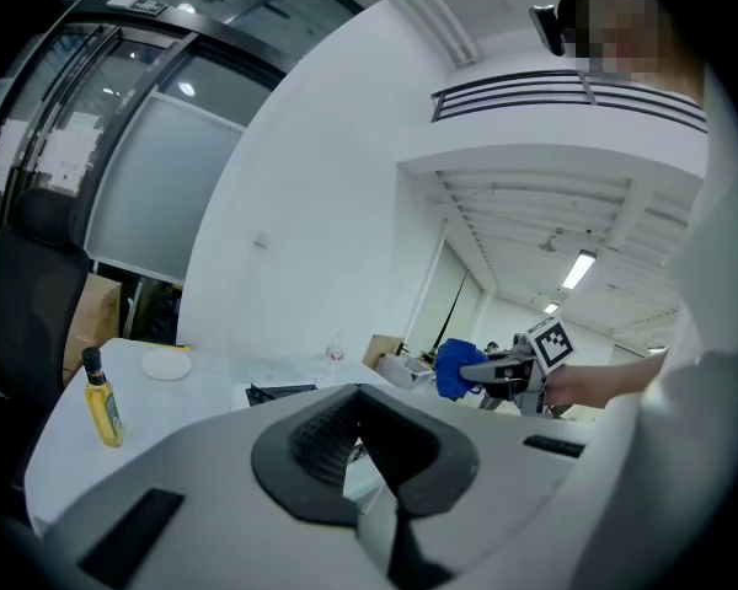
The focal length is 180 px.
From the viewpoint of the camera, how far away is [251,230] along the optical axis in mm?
973

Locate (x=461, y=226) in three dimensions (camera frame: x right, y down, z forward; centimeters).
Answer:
(139.9, -102.1, 255.4)

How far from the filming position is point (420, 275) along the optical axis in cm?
227.1

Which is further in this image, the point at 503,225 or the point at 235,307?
the point at 503,225

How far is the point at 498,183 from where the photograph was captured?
5.070ft

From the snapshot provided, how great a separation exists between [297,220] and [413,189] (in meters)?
1.32

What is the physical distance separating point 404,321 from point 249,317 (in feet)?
5.70

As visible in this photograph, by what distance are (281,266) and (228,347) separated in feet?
2.20

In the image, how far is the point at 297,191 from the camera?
108.3 cm

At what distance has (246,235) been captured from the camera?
963mm

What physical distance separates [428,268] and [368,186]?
4.388 feet

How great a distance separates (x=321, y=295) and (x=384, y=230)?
833mm

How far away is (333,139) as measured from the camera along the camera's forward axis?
3.663ft

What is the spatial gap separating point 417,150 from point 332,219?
1.04 m

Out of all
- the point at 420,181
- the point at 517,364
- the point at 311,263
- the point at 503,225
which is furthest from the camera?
the point at 503,225

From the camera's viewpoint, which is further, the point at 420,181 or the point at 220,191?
the point at 420,181

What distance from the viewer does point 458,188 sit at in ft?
6.36

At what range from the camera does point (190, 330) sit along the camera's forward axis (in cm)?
84.5

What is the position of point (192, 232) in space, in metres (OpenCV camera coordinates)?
(-1.241, -0.447, 0.957)

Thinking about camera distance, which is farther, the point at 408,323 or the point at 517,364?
the point at 408,323

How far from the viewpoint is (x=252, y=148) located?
0.81 m

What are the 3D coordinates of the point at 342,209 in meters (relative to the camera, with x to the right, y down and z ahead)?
(-0.198, -0.659, 1.339)

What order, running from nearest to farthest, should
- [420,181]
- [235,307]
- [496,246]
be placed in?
[235,307]
[420,181]
[496,246]
